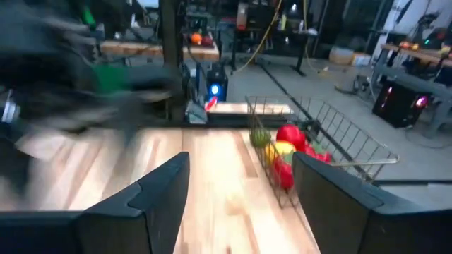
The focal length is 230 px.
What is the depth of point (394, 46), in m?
3.121
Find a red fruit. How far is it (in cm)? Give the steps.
Pixel: (289, 134)
Edge pixels: (278, 129), (305, 141)
Apparent size = √((305 - 278)² + (141 - 129)²) = 30 px
Actual size ≈ 7.1 cm
Depth = focal length · actual size / apparent size = 230 · 7.1 / 30 = 54.4 cm
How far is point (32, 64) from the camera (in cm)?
15.6
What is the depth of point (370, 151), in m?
2.232
